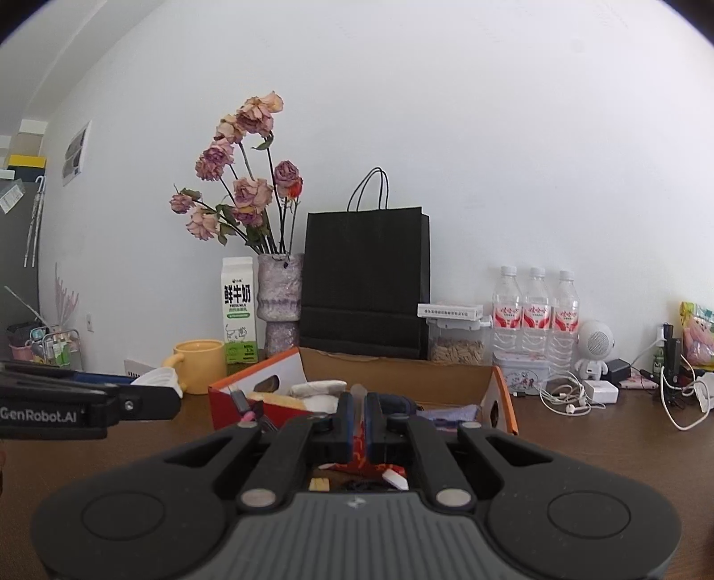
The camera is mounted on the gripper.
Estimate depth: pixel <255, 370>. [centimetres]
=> 44.2 centimetres.
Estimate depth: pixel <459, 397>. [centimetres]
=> 48.7 centimetres.
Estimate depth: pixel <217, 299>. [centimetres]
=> 92.5 centimetres.
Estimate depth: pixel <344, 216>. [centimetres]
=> 65.3 centimetres.
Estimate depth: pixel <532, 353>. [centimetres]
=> 57.2 centimetres.
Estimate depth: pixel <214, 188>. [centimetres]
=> 88.3 centimetres.
